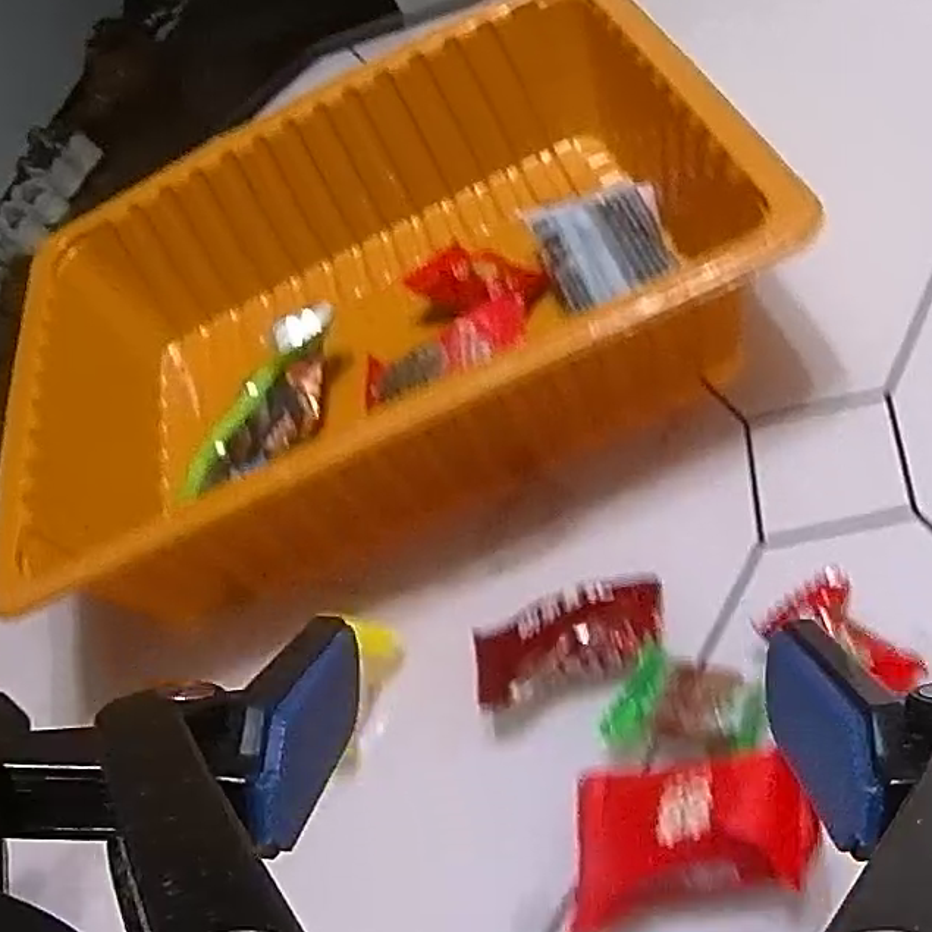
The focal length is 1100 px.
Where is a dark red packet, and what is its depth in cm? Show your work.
Location: (584, 631)
Edge pixels: (476, 668), (659, 612)
Apparent span = √((659 − 476)² + (668 − 612)²) = 191 px
Physical span ≈ 5.3 cm
Depth = focal length × physical span / apparent span = 1100 × 5.3 / 191 = 30.5 cm
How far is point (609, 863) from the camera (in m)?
0.239
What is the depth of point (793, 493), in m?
0.317
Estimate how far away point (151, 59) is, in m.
2.733
